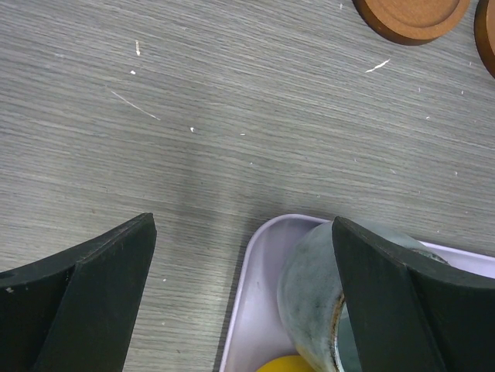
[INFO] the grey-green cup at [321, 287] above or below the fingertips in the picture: below
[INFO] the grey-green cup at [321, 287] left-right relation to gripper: right
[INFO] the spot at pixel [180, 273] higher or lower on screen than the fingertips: lower
